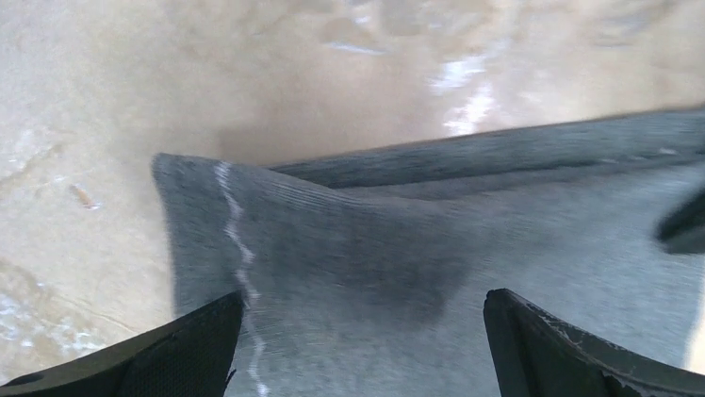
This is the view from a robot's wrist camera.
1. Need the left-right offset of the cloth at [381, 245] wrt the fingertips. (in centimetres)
0.4 cm to the right
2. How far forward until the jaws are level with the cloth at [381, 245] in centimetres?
2.2 cm
